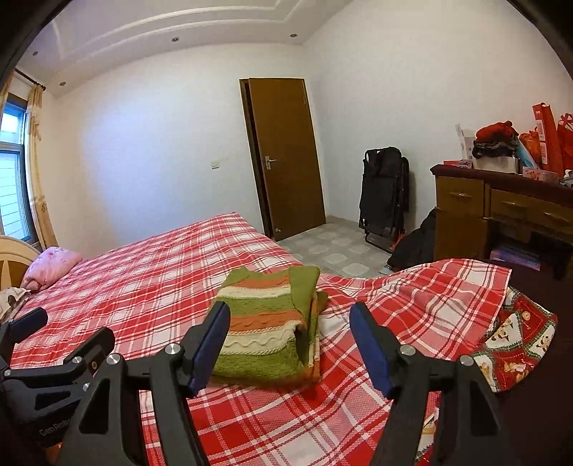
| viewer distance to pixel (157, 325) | 0.43 meters |
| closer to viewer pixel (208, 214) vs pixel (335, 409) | Pixel (335, 409) |
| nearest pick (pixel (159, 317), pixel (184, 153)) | Pixel (159, 317) |
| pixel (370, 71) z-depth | 1.53 meters |
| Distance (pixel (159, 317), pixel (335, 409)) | 0.45 meters |
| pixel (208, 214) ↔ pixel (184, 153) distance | 0.78 meters |
